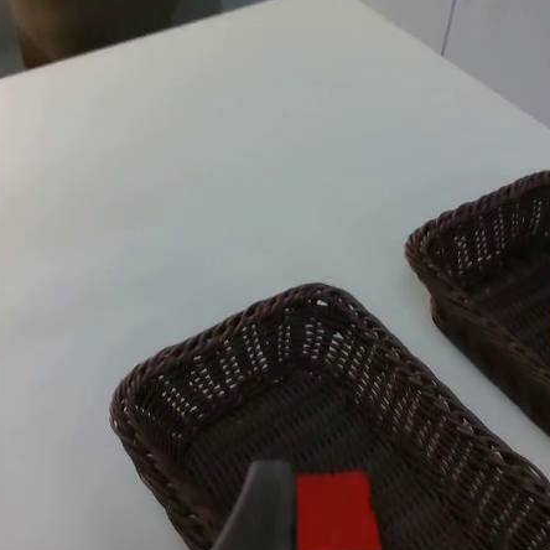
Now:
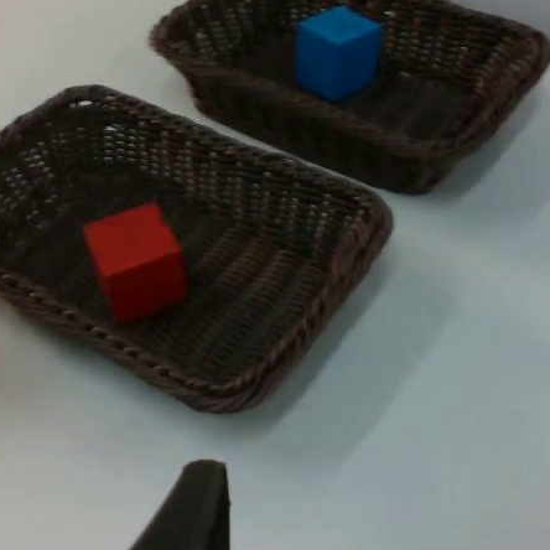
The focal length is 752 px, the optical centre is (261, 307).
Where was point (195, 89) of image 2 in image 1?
[438, 310]
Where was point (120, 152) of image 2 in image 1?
[341, 362]
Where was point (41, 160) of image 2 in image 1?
[261, 350]
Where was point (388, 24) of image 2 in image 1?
out of view
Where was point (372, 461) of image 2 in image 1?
out of view
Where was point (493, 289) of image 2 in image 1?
out of view
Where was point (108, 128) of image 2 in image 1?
[337, 334]
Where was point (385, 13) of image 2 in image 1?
out of view
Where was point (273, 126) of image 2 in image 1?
[514, 385]
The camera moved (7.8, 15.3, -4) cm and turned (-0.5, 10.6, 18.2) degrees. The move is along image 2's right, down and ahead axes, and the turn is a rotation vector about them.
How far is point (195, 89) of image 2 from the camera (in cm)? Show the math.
In image 1: (438, 310)
Lens distortion: small
With the camera's turn undone = (438, 310) rotated by (0.5, -10.6, -18.2) degrees = (289, 271)
Disparity in y = 271 - 89 = 182 px
Pixels from centre = 271 - 307 = -36 px
Depth = (focal length * move down - pixels from centre * move ahead) / disparity = (752 * 15.3 - (-36) * (-4)) / 182 = (11505.6 - 144) / 182 = 11361.6 / 182 = 62.4 cm
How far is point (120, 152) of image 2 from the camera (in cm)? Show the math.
In image 1: (341, 362)
Lens distortion: small
With the camera's turn undone = (341, 362) rotated by (0.5, -10.6, -18.2) degrees = (216, 350)
Disparity in y = 350 - 152 = 198 px
Pixels from centre = 350 - 307 = 43 px
Depth = (focal length * move down - pixels from centre * move ahead) / disparity = (752 * 15.3 - 43 * (-4)) / 198 = (11505.6 - (-172)) / 198 = 11677.6 / 198 = 59.0 cm
